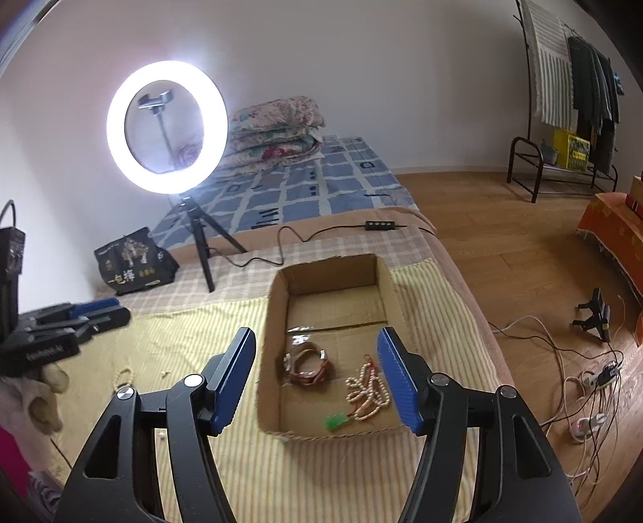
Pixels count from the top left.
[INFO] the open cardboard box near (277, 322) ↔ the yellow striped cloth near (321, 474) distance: 22.1 cm
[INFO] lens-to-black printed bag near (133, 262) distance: 50.0 cm
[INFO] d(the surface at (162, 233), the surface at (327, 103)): 122.4 cm
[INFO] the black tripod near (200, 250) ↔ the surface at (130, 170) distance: 23.1 cm
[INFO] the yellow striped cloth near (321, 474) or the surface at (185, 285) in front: the yellow striped cloth near (321, 474)
